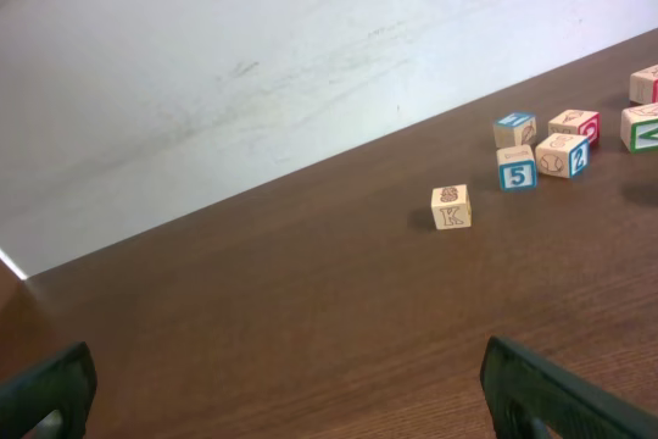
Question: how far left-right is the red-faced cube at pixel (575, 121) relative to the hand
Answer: Right 27.9 centimetres.

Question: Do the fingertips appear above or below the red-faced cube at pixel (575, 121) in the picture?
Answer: Below.

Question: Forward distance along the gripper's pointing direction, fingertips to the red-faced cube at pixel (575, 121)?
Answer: 31.7 centimetres.

